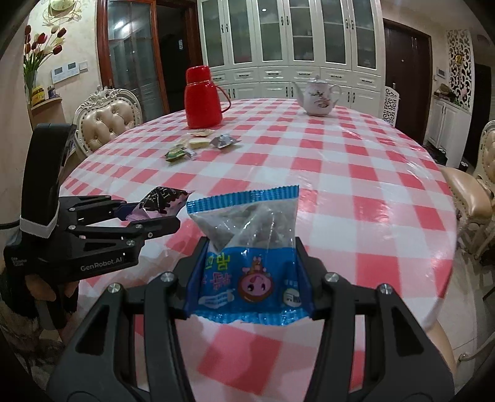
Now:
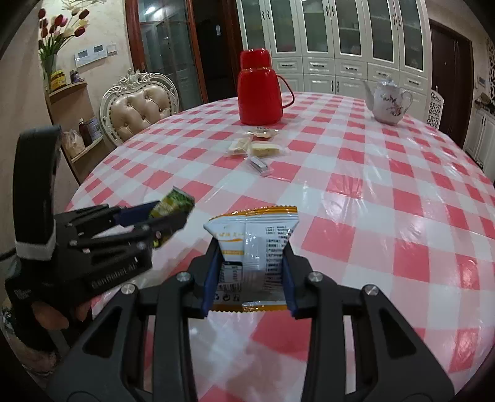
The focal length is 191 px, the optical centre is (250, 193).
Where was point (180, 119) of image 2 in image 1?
[141, 130]
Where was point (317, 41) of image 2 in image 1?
[272, 50]
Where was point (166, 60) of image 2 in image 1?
[132, 75]
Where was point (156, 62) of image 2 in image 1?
[122, 77]
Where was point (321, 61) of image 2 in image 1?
[275, 69]
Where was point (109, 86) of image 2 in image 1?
[80, 101]
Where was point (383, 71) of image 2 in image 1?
[336, 73]
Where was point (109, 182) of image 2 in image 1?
[83, 180]
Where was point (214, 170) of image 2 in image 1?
[160, 161]
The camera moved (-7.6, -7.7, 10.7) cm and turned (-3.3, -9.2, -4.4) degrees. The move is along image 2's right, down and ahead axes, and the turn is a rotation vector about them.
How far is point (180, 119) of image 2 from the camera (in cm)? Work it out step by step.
Same point in image 1: (141, 130)
Lens distortion: too large to triangulate
Depth ~ 73.9 cm
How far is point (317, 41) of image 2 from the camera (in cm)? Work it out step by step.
Same point in image 1: (272, 50)
Lens distortion: too large to triangulate
Depth ~ 152.2 cm
